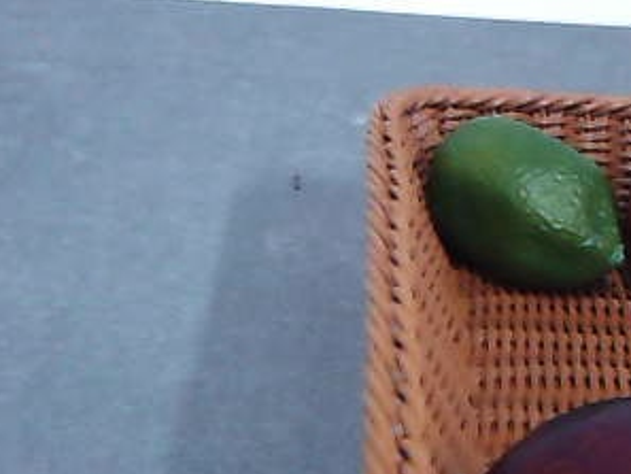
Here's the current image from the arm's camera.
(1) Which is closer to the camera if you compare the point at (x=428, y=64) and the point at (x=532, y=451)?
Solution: The point at (x=532, y=451).
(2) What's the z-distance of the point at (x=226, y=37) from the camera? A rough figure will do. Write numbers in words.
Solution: Twenty-six inches.
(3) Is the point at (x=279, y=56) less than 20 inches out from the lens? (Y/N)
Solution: N.
